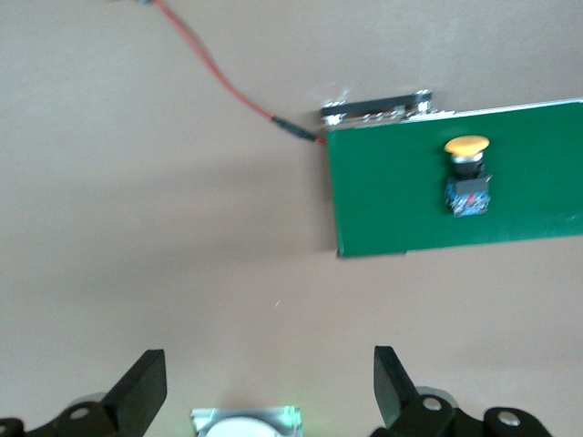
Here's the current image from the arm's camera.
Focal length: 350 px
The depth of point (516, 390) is 22.0 in.
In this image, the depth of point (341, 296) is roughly 20.5 in.
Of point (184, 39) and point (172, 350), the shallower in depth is point (184, 39).
